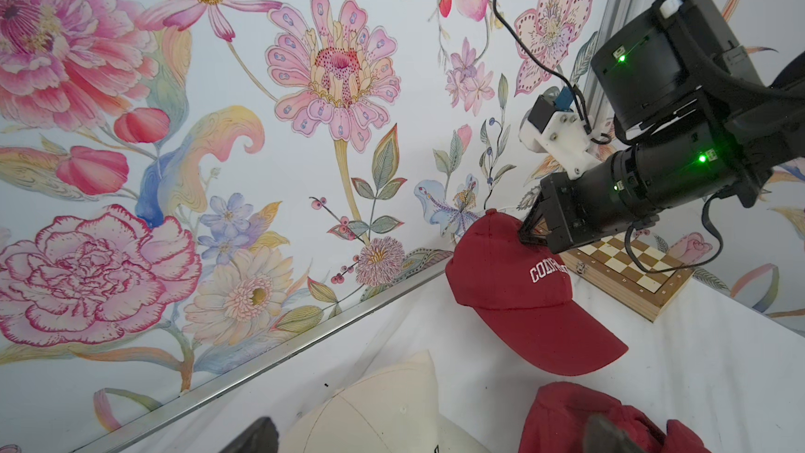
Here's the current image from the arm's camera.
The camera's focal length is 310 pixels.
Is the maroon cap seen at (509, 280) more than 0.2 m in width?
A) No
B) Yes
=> A
